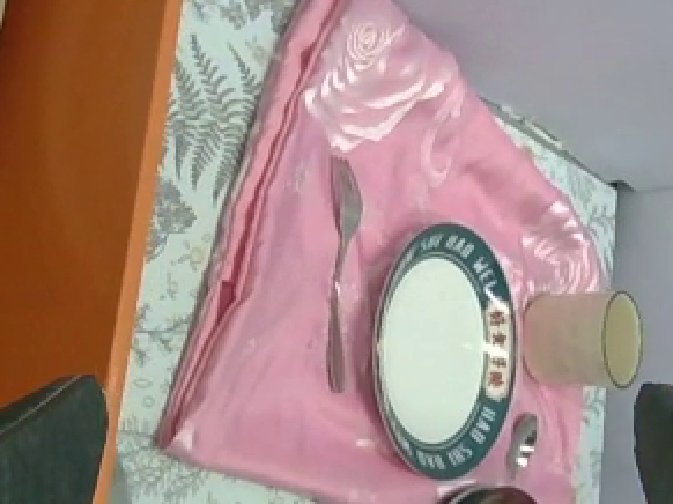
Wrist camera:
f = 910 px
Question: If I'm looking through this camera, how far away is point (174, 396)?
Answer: Roughly 520 mm

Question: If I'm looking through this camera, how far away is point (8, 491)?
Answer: Roughly 113 mm

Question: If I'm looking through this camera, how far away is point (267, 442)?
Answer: Roughly 567 mm

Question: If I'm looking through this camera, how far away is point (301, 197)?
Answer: Roughly 604 mm

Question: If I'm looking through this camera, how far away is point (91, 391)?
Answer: Roughly 150 mm

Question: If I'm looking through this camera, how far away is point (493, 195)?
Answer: Roughly 787 mm

